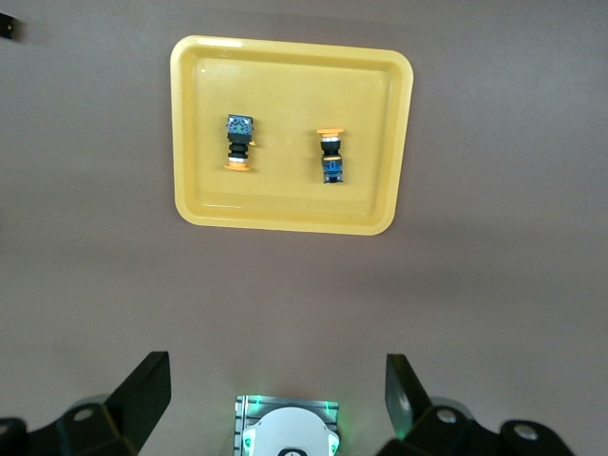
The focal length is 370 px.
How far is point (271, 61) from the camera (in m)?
0.519
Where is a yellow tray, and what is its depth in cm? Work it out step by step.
Location: (285, 204)
Endpoints: (172, 128), (404, 145)
Span in the image = √((404 - 172)² + (145 - 128)²) = 233 px
Physical span ≈ 33.5 cm
Depth = focal length × physical span / span in the image = 370 × 33.5 / 233 = 53.2 cm
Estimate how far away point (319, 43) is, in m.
0.516
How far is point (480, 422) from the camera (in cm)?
71.6
